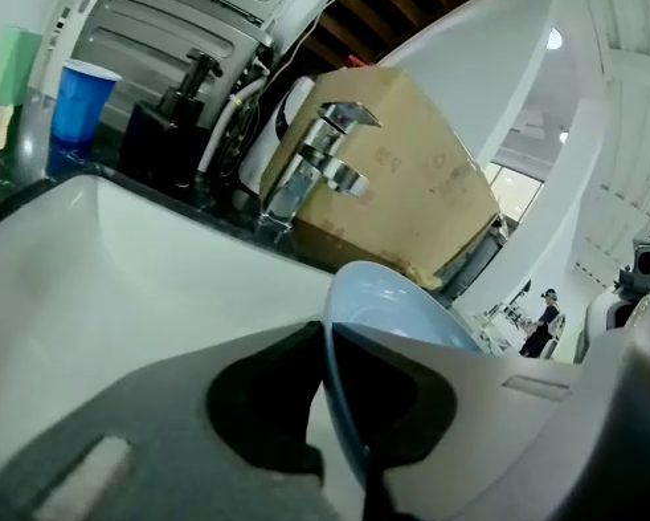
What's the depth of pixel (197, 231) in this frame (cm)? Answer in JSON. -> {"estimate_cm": 19.5}
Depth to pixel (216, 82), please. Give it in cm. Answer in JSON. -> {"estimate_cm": 31.7}
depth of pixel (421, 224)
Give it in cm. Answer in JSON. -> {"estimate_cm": 42.9}
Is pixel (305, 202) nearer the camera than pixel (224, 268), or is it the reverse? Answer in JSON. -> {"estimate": "pixel (224, 268)"}
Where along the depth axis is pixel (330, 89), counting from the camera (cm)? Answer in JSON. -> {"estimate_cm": 37.6}
